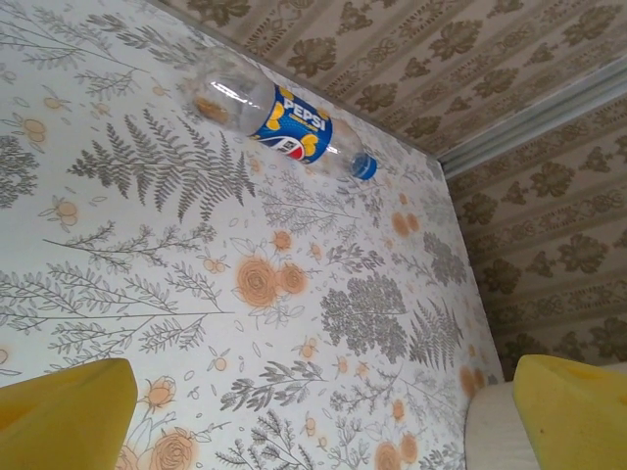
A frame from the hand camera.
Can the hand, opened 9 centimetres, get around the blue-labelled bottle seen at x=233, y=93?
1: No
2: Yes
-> 2
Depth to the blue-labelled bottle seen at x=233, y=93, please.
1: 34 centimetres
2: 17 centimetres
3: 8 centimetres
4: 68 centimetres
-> 1
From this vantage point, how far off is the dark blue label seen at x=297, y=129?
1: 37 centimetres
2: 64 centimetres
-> 1
